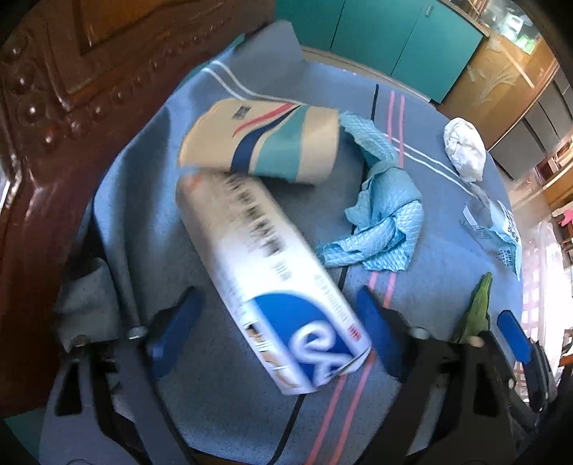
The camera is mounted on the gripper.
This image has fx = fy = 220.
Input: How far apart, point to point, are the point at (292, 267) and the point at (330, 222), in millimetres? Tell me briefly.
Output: Looks like 48 mm.
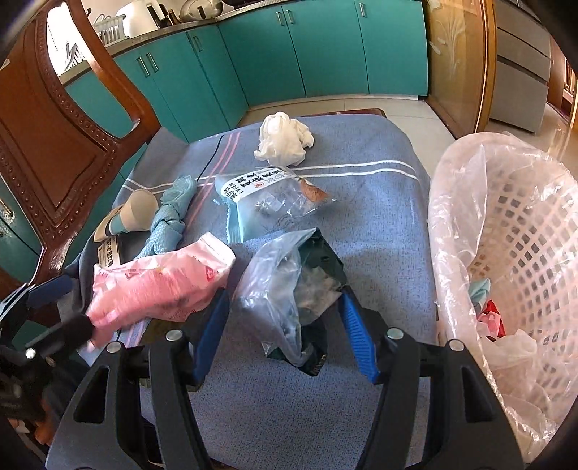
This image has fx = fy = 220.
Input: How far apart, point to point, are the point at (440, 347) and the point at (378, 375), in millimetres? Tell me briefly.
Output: Looks like 31 mm.
